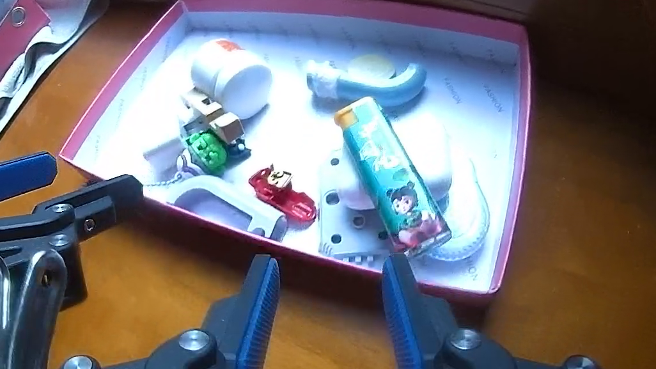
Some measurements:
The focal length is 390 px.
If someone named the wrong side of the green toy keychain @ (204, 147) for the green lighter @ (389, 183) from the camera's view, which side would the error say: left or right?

Left

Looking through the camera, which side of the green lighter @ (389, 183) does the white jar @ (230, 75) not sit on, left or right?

Right

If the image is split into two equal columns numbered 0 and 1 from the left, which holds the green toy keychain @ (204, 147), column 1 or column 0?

Column 0

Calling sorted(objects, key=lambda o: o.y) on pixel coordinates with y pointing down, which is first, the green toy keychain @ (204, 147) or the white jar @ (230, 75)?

The white jar

